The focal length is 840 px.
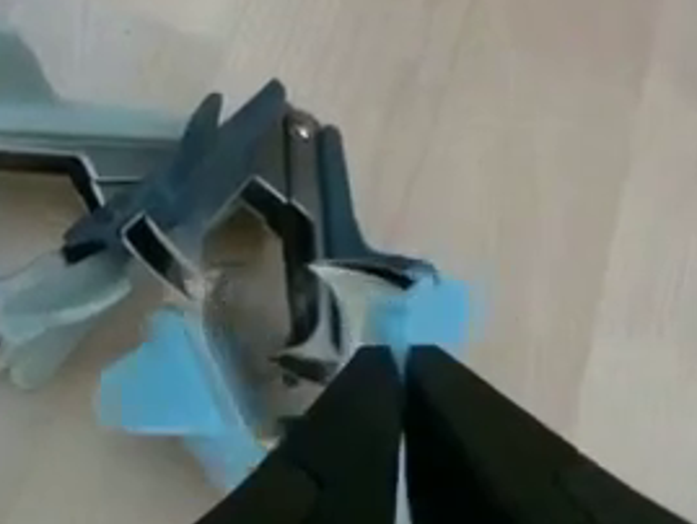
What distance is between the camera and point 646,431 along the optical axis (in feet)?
0.57

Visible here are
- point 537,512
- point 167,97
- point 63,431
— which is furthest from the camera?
point 167,97

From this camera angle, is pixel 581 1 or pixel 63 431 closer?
pixel 63 431

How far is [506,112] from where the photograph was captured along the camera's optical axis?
0.618 ft

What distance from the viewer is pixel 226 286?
0.15 metres

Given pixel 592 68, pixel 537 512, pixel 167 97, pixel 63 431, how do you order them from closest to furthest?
pixel 537 512 < pixel 63 431 < pixel 167 97 < pixel 592 68

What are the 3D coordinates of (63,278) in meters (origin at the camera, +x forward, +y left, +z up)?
(0.125, 0.043, -0.002)

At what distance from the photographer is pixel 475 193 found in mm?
180

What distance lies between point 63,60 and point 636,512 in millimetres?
136

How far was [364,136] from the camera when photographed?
0.18 meters

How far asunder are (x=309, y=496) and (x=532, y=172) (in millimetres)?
133

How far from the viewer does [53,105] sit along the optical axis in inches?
5.31

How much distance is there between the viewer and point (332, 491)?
0.220ft

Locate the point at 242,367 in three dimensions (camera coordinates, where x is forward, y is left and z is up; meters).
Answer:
(0.149, 0.019, -0.018)

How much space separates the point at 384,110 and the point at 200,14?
0.04m

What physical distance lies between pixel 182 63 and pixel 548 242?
0.09 metres

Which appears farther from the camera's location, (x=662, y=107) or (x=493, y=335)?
(x=662, y=107)

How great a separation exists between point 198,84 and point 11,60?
44mm

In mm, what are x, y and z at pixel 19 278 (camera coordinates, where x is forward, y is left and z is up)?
(123, 49, -2)

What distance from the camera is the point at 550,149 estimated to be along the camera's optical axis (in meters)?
0.19

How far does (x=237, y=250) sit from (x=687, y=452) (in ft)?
0.33

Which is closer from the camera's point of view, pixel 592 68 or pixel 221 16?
pixel 221 16

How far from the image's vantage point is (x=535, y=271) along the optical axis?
0.585 ft
